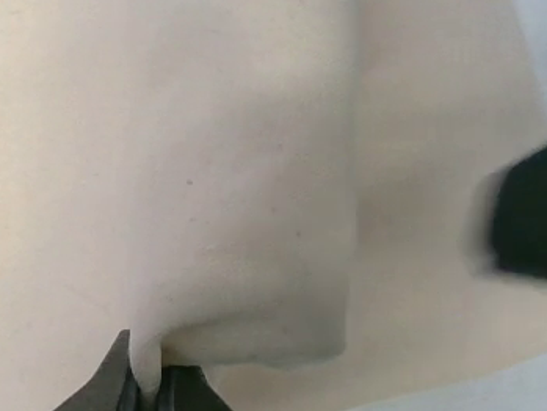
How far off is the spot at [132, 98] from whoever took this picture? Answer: The spot at [132, 98] sits about 24.0 cm away.
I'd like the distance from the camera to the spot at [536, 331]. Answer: The depth is 29.2 cm.
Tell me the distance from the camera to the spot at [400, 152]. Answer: Depth: 27.6 cm.
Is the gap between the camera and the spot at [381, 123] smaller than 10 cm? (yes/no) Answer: No.
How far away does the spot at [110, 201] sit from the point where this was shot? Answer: About 25.0 cm.
